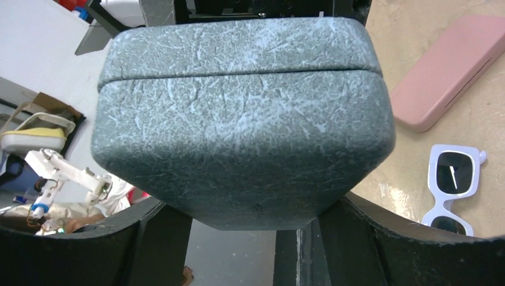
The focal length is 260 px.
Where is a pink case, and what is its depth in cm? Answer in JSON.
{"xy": [467, 49], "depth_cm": 32.0}
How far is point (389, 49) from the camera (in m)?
0.442
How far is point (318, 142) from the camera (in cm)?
5.3
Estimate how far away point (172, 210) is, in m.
0.105
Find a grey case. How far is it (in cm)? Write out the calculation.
Location: (244, 126)
Opposite edges: (94, 131), (392, 119)
Size in the image = sqrt((392 - 94)^2 + (131 - 119)^2) = 298 px
Real size: about 6.5 cm
Distance = focal length * real size / size in the image = 260 * 6.5 / 298 = 5.7 cm
